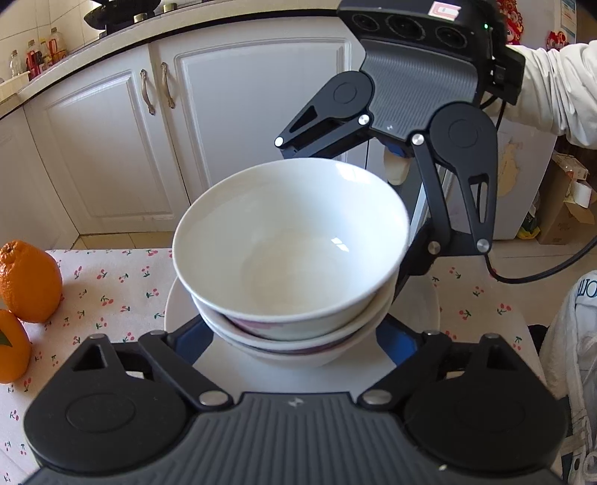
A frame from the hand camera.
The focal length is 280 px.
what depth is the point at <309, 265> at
150 mm
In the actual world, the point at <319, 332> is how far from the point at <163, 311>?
179 mm
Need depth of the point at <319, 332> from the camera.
95 mm
